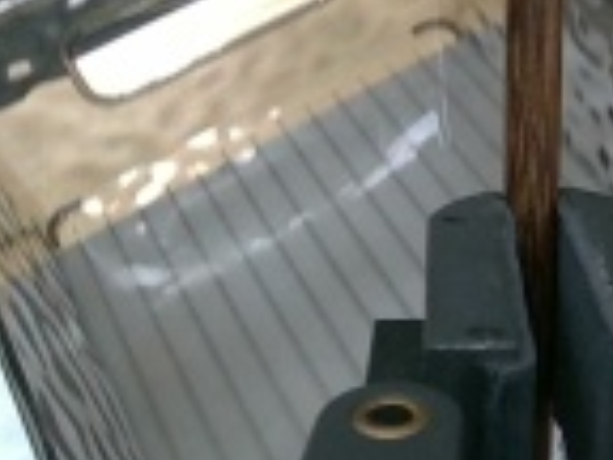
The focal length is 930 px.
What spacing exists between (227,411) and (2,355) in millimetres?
82

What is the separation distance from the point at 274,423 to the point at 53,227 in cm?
10.1

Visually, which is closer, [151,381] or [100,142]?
[151,381]

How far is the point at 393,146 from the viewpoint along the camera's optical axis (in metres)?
0.287

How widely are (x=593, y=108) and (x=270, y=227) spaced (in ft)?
0.332

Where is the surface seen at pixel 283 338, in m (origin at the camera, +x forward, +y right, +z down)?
(0.260, -0.005, 0.030)

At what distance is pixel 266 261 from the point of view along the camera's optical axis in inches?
10.82

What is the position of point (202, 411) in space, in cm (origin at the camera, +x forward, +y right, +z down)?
(25.3, -2.6, 4.8)

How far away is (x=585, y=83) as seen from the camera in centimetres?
24.1

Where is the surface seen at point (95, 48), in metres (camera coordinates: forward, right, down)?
(0.265, -0.057, -0.050)

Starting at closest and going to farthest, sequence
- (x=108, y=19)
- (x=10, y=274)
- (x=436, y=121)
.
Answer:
(x=10, y=274)
(x=108, y=19)
(x=436, y=121)

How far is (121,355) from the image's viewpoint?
0.269 meters

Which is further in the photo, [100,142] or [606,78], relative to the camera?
[100,142]

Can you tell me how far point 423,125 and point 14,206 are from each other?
0.122 m

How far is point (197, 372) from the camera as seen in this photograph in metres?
0.260

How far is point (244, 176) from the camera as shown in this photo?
0.293m

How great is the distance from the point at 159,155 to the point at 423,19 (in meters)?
0.096

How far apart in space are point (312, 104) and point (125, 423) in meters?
0.115

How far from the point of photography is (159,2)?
0.257 m

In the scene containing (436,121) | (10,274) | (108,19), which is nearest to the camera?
(10,274)

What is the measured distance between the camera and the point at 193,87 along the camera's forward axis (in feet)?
0.946

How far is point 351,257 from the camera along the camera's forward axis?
267 mm
